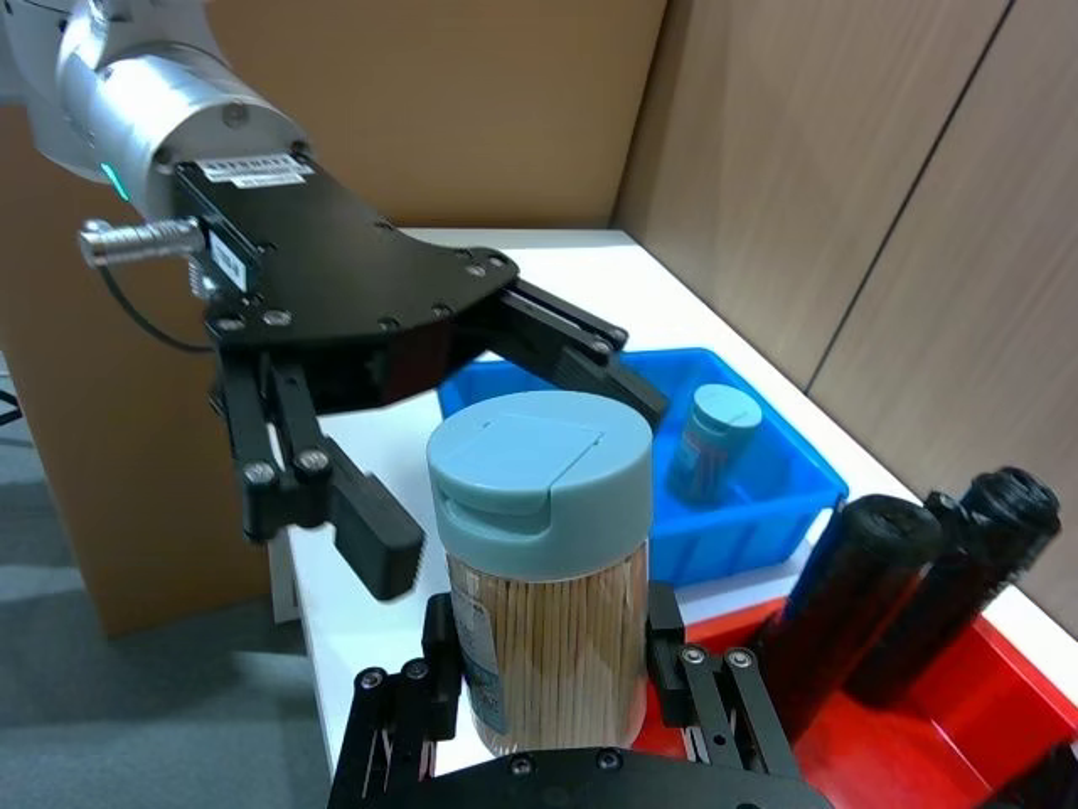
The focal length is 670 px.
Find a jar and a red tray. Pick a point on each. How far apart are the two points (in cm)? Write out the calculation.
Jar: at (541, 472), depth ≈ 12.2 cm
Red tray: at (979, 720), depth ≈ 35.9 cm
Gap across the image ≈ 28.9 cm
Depth gap = 35.9 − 12.2 = 23.7 cm
Distance = √(gap across the image² + depth gap²) = √(28.9² + 23.7²) = 37.4 cm
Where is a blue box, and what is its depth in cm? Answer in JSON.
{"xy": [780, 484], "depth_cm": 48.0}
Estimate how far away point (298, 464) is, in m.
0.133
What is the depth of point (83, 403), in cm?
75.5
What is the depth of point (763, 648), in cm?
31.7
